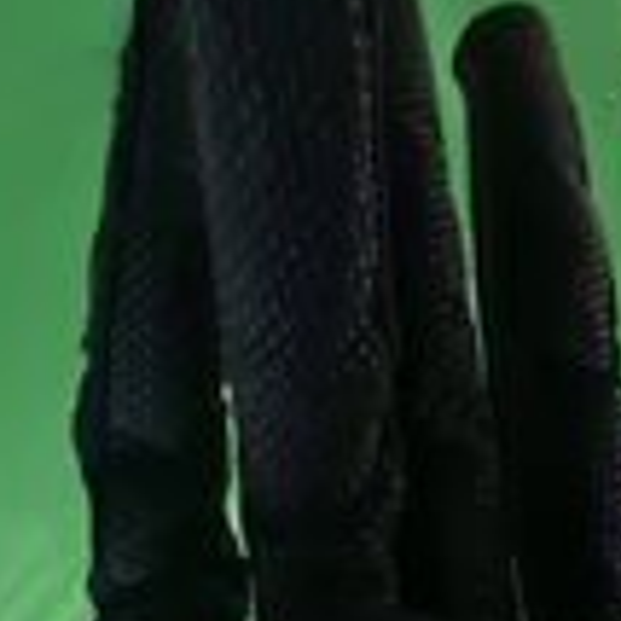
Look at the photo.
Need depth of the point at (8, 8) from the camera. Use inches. Somewhere near 45.0 inches.
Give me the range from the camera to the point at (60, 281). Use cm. It's 120.1 centimeters away.
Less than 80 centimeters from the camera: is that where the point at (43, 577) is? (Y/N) N
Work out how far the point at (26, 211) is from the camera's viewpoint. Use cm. Roughly 118.2 centimeters from the viewpoint.
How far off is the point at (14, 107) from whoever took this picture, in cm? Looks like 116.2 centimeters.
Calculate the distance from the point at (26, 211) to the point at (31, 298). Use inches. That's roughly 3.3 inches.
